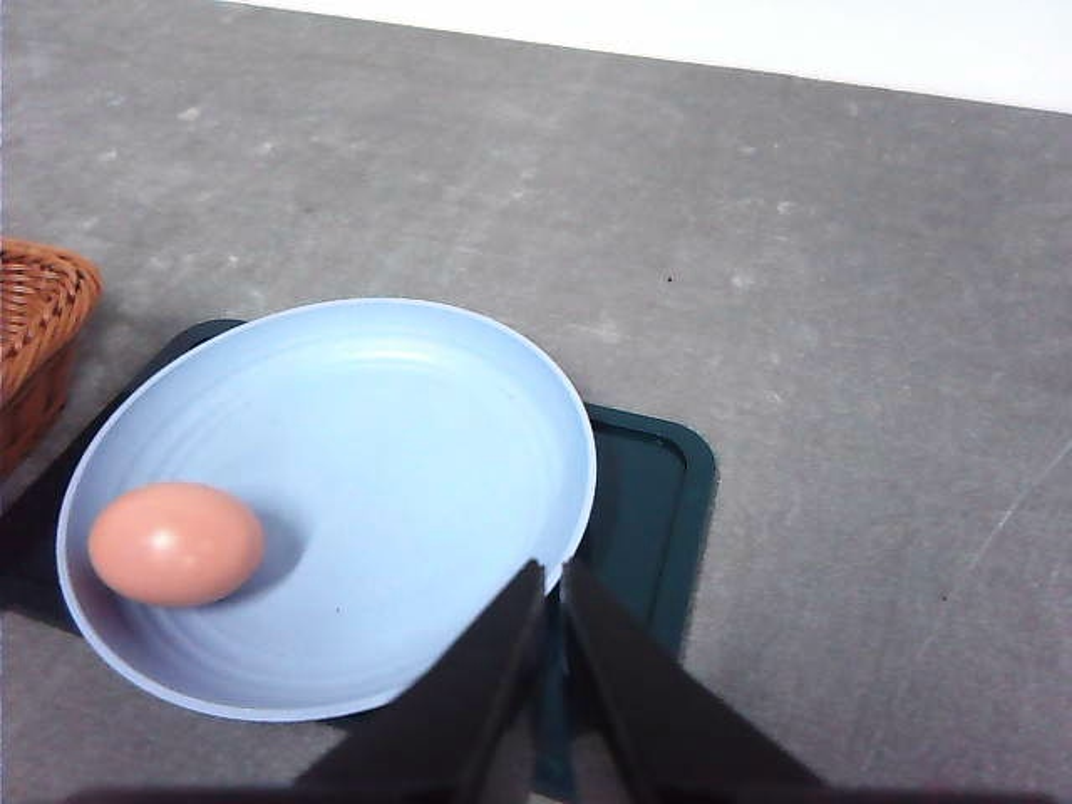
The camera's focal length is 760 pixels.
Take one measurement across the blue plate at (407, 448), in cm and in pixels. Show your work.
True size: about 19.5 cm
Opposite edges: (103, 656), (539, 350)
Size in pixels = sqrt((539 - 103)^2 + (656 - 350)^2) = 533 px
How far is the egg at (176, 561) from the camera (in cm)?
26.2
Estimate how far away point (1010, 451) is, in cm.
34.5
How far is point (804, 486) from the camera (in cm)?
32.9
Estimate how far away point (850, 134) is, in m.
0.543
